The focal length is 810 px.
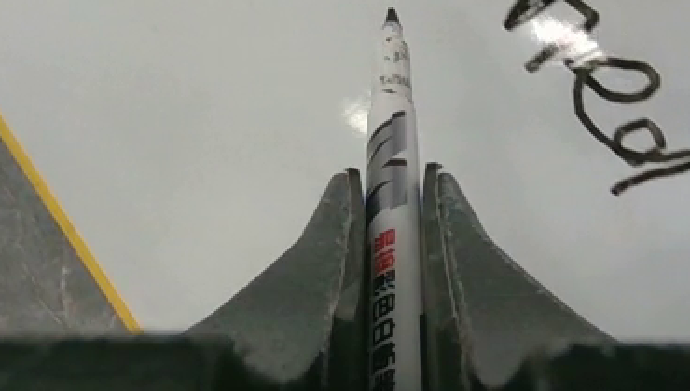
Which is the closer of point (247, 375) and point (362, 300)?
point (247, 375)

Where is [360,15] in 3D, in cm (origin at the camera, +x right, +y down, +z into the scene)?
(0.5, -5.6, 24.5)

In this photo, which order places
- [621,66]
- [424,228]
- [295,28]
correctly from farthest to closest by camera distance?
[295,28]
[621,66]
[424,228]

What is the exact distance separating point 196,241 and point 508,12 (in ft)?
0.523

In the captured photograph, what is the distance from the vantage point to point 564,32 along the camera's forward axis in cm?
21.5

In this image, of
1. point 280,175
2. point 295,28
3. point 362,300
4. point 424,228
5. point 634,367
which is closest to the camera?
point 634,367

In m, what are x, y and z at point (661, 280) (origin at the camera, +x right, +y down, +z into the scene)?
(0.091, 0.024, 0.228)

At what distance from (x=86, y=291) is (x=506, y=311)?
1.075ft

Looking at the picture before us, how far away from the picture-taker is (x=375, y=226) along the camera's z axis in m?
0.115

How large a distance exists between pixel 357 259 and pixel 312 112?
0.170 metres

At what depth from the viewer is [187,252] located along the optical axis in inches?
12.85

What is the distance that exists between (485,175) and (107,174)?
16.5 centimetres

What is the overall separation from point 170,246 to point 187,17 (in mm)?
96

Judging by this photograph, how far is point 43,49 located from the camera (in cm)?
32.6

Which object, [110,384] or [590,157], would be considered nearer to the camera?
[110,384]

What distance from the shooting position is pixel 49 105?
0.337m

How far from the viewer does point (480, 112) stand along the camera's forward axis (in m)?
0.237

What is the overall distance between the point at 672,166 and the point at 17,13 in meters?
0.255

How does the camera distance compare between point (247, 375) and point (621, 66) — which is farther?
point (621, 66)

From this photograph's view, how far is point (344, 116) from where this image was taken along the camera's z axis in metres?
0.263

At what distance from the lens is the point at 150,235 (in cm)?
33.4

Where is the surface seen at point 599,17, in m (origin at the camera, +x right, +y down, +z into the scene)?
(0.069, -0.048, 0.208)

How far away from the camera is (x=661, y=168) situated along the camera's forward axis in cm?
21.6
